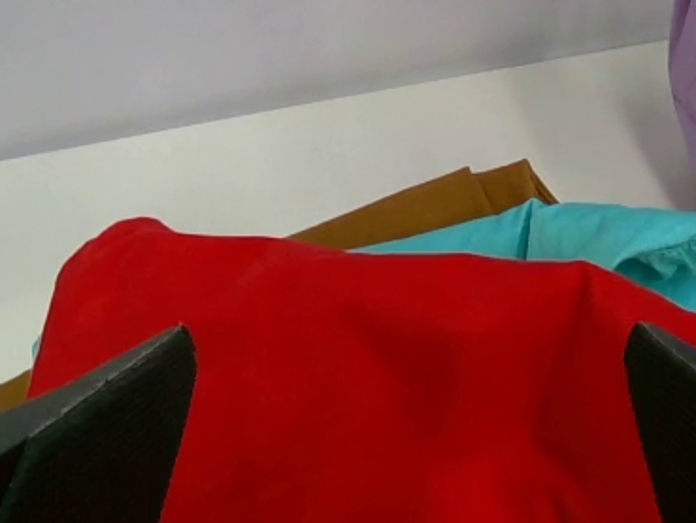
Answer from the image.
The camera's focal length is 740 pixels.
From the lens, the spot at [331, 380] is about 0.24 m away.
From the look of it, the spot at [621, 450] is 0.21 m from the camera.
Of the spot at [80, 399] and the spot at [357, 406], the more distant from the viewpoint is the spot at [357, 406].
From the lens, the spot at [357, 112] is about 0.69 m away.
The Euclidean distance from the spot at [357, 406] to the spot at [80, 399] measures 0.14 m.
The depth at the spot at [129, 295] is 0.27 m.
Measured from the camera, the spot at [40, 423] is 0.10 m away.
